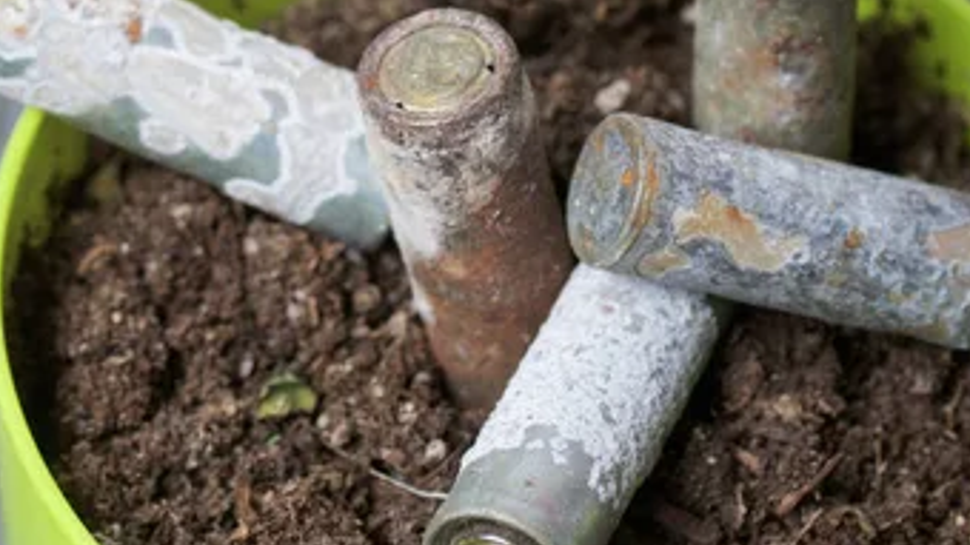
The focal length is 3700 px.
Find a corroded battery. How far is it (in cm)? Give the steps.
Location: (466, 192)
Edges: (432, 9), (497, 398)
Apparent size = √((497 - 432)² + (398 - 9)²) = 394 px
Real size ≈ 3.7 cm
Distance = focal length × real size / apparent size = 3700 × 3.7 / 394 = 34.7 cm
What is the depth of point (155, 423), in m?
0.374
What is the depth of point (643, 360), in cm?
35.3
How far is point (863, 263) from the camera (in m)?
0.353
